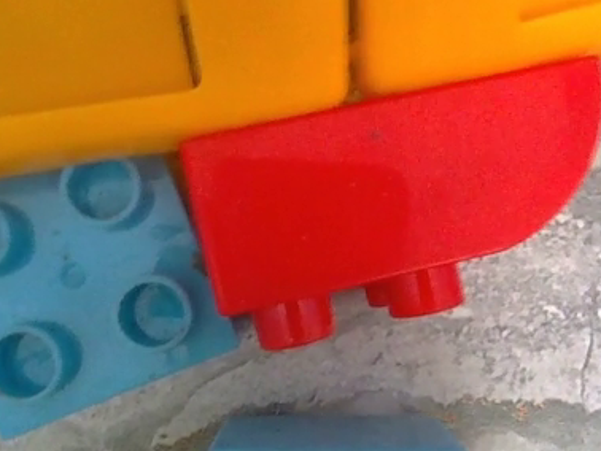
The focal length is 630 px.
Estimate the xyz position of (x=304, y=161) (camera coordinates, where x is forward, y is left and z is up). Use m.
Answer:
(0.068, 0.000, 0.007)

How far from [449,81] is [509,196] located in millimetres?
14

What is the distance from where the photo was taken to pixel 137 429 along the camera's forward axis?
0.309ft

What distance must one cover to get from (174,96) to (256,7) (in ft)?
0.041

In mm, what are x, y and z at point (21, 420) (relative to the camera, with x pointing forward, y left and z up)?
(76, 34, -24)

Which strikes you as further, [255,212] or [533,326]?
[533,326]

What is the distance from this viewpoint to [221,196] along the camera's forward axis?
0.221 feet

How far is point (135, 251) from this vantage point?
2.99 inches

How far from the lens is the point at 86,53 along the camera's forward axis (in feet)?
0.199

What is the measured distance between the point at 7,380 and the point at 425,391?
2.36 inches

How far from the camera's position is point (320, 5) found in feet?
0.197

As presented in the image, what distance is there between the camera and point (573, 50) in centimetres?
6.9

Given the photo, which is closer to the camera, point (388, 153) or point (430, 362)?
point (388, 153)

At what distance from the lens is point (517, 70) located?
2.70 inches

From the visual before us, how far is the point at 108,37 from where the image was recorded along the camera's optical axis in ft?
0.197

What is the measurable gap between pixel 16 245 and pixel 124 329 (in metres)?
0.016

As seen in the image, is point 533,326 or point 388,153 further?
point 533,326

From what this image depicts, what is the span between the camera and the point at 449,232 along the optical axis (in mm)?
69

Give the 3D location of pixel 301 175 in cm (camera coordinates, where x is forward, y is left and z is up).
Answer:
(6.8, 0.0, 0.5)
